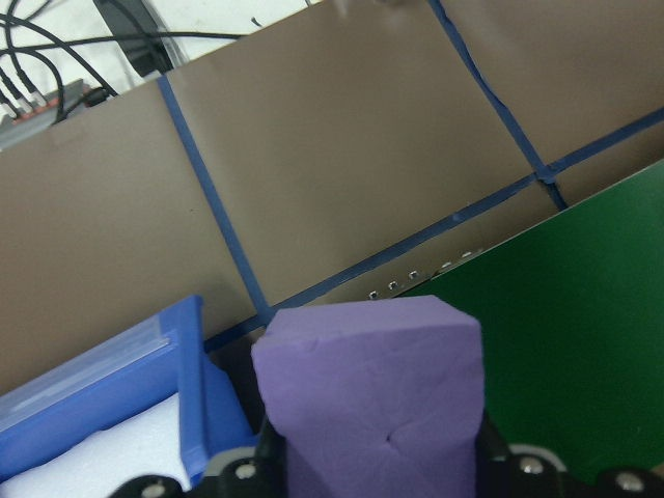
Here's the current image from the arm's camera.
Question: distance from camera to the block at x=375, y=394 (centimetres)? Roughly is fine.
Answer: Somewhere near 13 centimetres.

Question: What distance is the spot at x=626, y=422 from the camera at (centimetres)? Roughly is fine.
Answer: It's about 27 centimetres away.

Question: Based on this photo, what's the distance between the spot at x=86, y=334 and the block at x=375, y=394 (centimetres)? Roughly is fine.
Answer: 33 centimetres

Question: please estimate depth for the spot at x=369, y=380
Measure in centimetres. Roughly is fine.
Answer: The spot at x=369, y=380 sits about 13 centimetres away.

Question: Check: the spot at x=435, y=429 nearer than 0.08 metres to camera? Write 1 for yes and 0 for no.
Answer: 0

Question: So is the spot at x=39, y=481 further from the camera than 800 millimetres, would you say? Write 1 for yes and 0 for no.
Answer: 0

